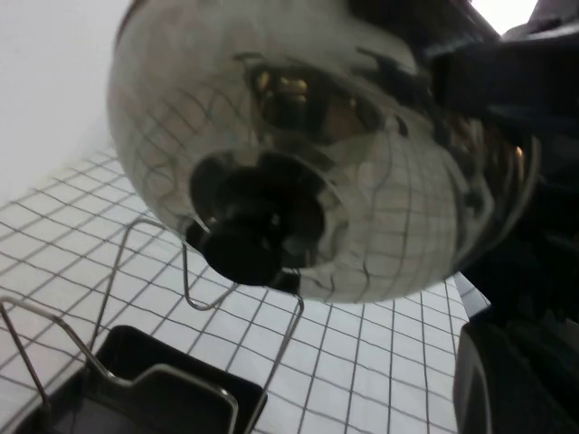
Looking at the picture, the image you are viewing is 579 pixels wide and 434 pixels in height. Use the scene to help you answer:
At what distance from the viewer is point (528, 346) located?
98 mm

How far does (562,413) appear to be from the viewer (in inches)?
3.05

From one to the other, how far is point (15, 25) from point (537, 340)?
0.698 m

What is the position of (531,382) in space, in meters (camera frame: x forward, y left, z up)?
(0.086, -0.038, -0.024)

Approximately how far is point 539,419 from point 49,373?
52.0cm

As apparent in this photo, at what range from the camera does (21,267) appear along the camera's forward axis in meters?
0.650

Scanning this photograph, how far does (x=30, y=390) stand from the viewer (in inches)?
19.31

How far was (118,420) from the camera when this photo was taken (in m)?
0.494

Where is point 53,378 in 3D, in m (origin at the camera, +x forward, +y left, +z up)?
(0.512, 0.214, -0.138)

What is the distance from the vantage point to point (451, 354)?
0.740m

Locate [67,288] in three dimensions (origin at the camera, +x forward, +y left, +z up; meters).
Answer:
(0.640, 0.253, -0.069)

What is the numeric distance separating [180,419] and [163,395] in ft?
0.107

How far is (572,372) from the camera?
0.291 feet

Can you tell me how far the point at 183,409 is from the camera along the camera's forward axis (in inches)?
20.75

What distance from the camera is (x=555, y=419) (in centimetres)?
7.6

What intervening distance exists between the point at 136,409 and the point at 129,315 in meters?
0.140
